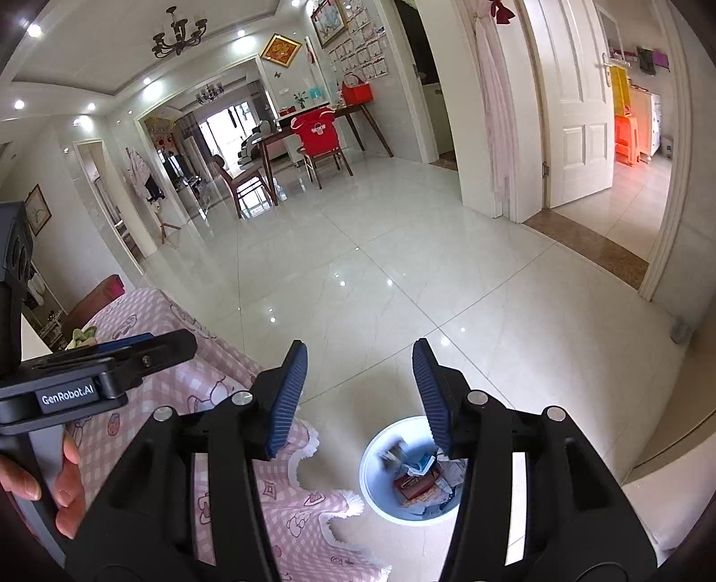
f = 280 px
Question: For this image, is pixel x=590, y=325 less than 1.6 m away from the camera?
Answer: Yes

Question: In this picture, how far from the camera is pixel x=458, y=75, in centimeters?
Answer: Approximately 103.6 cm

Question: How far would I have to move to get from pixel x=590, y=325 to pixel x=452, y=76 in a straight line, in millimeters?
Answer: Approximately 1302 mm

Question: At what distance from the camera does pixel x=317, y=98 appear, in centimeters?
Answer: Approximately 357.5 cm

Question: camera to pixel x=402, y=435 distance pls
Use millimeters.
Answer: Approximately 552 mm

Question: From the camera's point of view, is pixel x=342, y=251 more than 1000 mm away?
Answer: Yes

